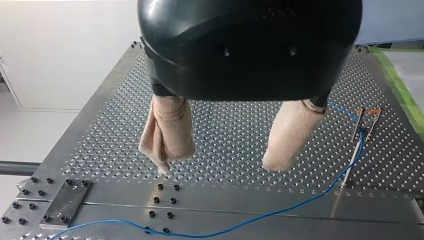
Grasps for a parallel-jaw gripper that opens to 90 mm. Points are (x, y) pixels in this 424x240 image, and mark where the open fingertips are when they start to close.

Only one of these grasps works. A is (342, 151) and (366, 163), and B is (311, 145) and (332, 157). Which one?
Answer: A

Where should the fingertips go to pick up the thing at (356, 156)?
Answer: [[346, 151], [364, 161]]

